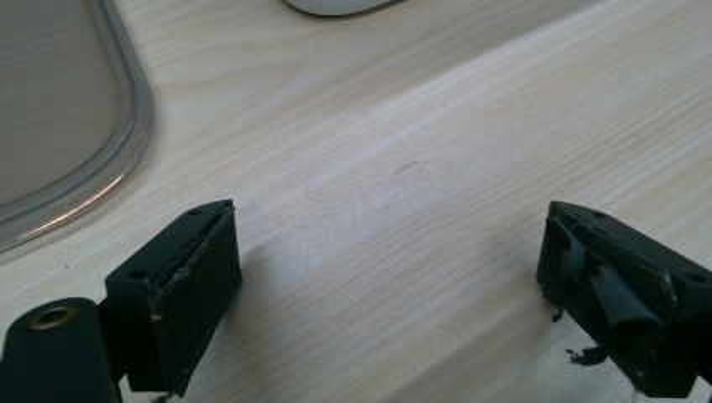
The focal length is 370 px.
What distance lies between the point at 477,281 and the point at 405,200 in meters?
0.032

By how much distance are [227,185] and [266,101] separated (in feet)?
0.119

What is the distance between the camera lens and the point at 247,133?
0.415 feet

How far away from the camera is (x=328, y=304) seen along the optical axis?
9.9cm

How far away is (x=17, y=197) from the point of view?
114 millimetres

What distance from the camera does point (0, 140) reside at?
0.409ft

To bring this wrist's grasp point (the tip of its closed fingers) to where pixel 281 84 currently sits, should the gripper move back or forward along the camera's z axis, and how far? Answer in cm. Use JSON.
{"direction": "forward", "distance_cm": 2.3}

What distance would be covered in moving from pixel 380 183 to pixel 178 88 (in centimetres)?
8.6

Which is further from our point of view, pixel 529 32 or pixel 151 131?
pixel 529 32

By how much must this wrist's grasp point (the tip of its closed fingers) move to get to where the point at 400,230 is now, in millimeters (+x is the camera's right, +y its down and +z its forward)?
(4, 1, -4)

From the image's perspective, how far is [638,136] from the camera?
0.124 metres

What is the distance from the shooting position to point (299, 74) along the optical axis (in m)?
0.139

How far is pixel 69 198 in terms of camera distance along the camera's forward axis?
113 millimetres

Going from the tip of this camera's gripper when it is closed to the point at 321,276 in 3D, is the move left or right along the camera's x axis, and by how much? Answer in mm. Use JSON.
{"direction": "left", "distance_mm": 19}

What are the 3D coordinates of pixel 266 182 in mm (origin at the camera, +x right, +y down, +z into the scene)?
(-29, -6, 117)

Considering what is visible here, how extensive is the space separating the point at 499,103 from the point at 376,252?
7.3 cm

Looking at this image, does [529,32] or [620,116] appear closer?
[620,116]

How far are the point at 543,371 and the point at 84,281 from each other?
0.127 m

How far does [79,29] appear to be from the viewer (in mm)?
151

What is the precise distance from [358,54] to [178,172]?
8.0 cm

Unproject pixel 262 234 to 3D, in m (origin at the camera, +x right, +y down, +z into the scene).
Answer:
(-0.028, 0.010, 0.109)

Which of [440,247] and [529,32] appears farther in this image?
[529,32]

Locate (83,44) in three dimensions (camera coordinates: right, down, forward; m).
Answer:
(-0.111, -0.064, 0.147)

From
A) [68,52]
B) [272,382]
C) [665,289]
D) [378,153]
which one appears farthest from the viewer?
[68,52]

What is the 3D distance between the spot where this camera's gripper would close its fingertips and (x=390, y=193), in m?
0.010

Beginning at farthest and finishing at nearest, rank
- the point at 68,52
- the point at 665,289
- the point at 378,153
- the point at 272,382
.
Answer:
the point at 68,52 → the point at 378,153 → the point at 272,382 → the point at 665,289

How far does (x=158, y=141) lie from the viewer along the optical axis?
0.125 m
